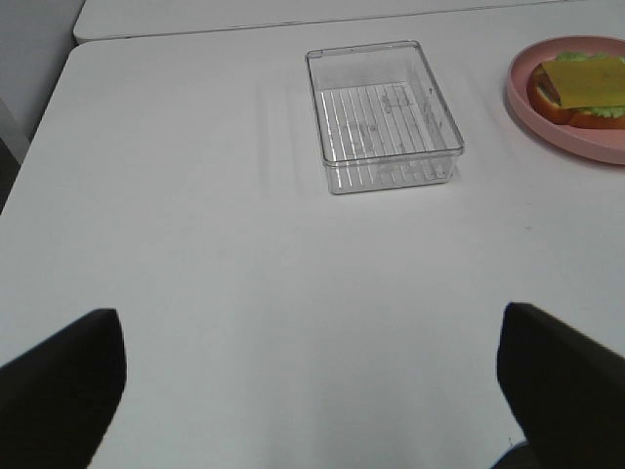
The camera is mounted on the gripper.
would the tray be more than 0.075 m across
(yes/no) yes
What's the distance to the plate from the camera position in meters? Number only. 0.481
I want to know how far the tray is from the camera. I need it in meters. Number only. 0.556
